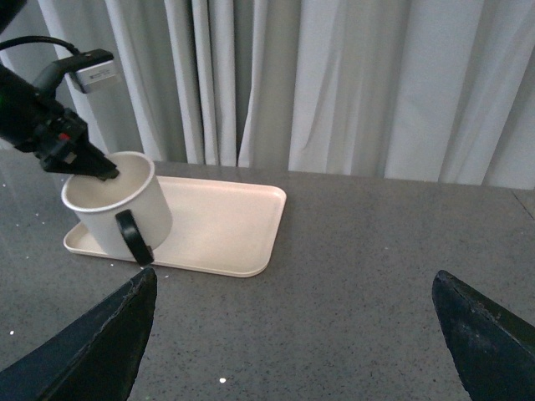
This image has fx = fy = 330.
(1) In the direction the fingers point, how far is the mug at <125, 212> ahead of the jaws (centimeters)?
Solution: About 23.8 cm.
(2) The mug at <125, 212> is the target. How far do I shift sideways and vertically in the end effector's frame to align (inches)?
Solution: Left by 6.5 in, down by 4.8 in.
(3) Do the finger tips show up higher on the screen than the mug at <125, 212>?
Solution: No.
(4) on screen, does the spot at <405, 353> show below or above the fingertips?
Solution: Below.
